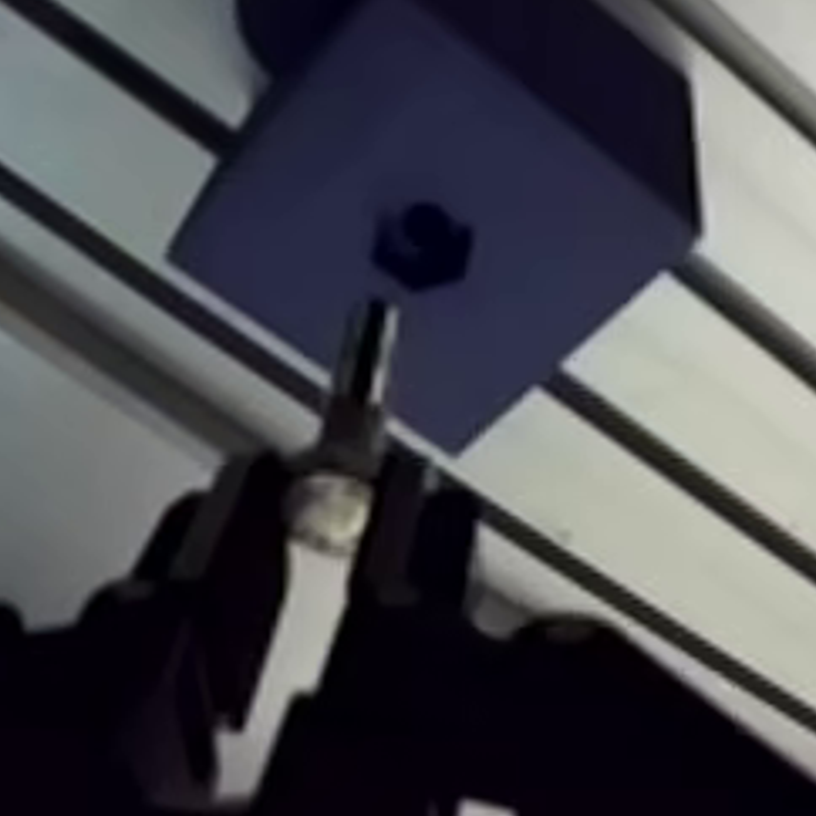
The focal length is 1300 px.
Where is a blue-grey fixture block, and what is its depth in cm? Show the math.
Position in the image: (483, 102)
Opposite edges: (295, 65), (629, 299)
Apparent span = sqrt((629 - 295)^2 + (299 - 65)^2) = 408 px
Actual span ≈ 7.6 cm
Depth = focal length * actual span / apparent span = 1300 * 7.6 / 408 = 24.2 cm
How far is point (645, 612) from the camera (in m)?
0.408
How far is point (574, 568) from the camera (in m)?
0.396
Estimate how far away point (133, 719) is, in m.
0.117
